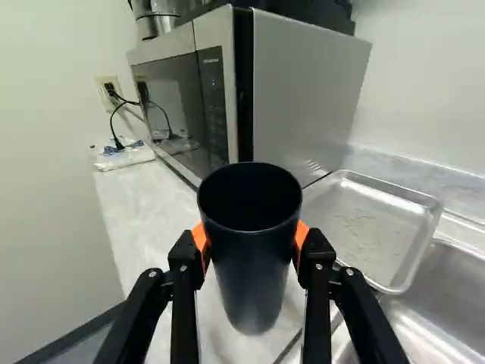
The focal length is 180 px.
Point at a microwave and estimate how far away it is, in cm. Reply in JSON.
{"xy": [241, 85], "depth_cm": 21.7}
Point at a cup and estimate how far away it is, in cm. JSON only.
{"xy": [250, 200], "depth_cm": 16.5}
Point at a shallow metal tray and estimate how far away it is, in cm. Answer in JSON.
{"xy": [377, 223], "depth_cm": 36.6}
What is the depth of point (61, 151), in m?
0.598
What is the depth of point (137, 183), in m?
0.519
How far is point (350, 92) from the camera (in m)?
0.394
